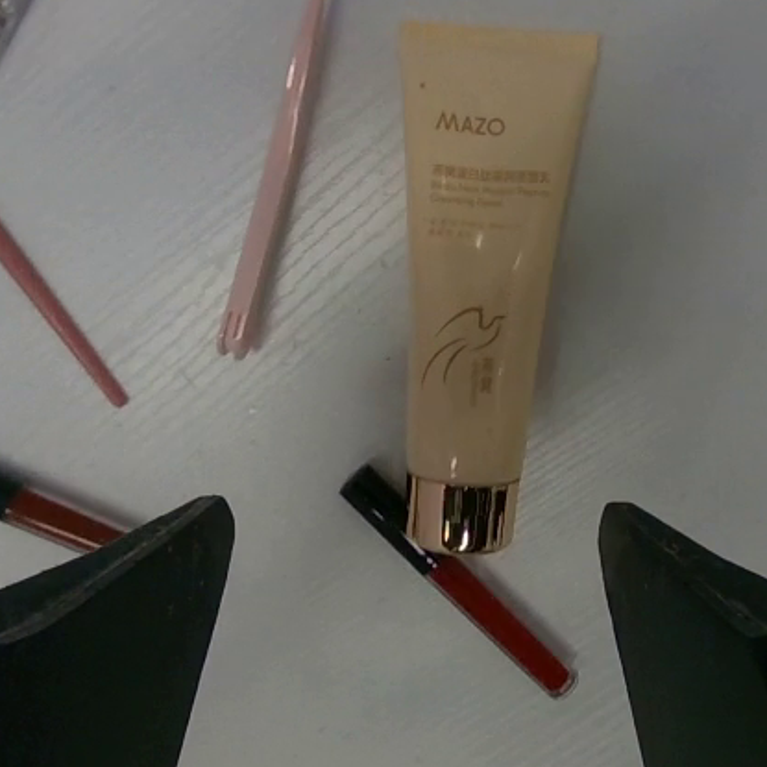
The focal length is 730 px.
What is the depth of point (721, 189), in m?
0.207
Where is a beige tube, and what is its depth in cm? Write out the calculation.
Location: (496, 97)
Opposite edges: (499, 30), (499, 547)
Apparent size = 547 − 30 = 517 px
Actual size ≈ 14.2 cm
Depth = focal length × actual size / apparent size = 730 × 14.2 / 517 = 20.1 cm
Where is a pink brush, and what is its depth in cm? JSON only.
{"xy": [241, 318], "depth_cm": 21.0}
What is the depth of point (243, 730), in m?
0.260
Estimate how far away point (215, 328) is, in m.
0.219
